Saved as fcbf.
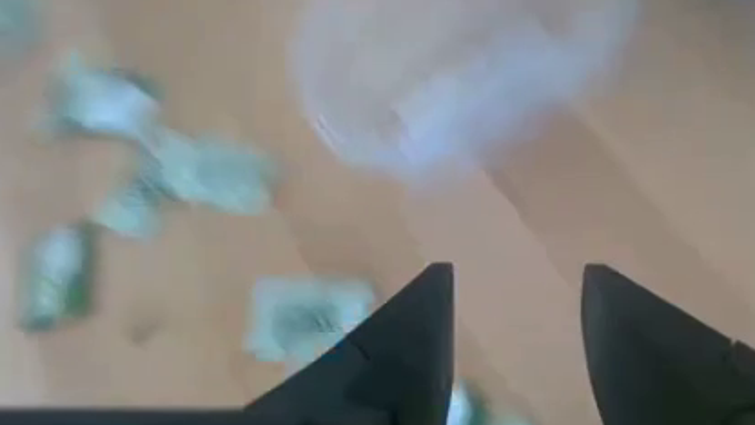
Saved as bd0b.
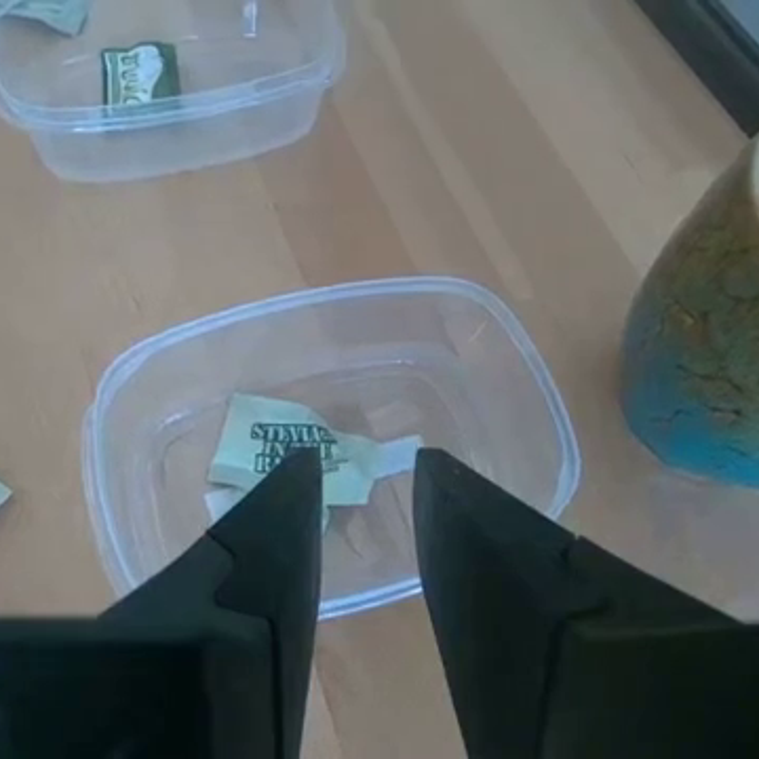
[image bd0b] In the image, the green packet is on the left.
